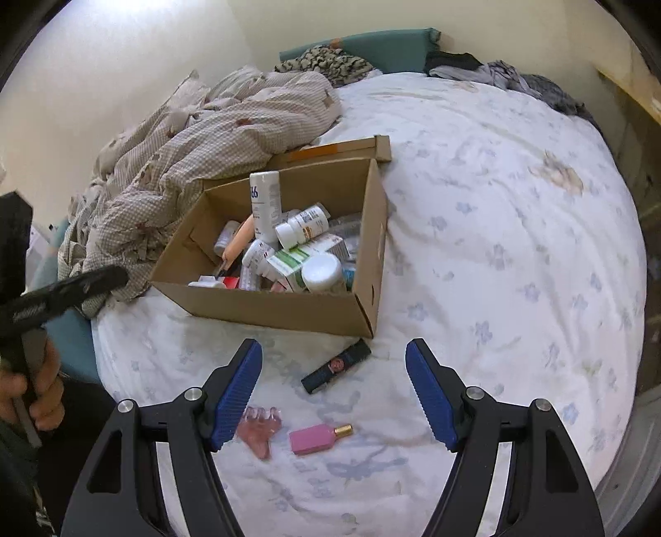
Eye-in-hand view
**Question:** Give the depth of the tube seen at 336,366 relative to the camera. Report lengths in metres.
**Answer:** 0.245 metres.

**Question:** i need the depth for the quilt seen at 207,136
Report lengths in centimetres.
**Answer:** 38.2 centimetres.

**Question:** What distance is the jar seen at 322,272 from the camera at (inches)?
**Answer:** 9.3 inches.

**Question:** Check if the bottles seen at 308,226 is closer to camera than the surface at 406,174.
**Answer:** Yes.

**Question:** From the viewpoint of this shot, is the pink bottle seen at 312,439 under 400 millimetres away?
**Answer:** Yes.

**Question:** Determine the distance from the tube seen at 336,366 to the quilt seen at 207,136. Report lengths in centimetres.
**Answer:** 44.2 centimetres.

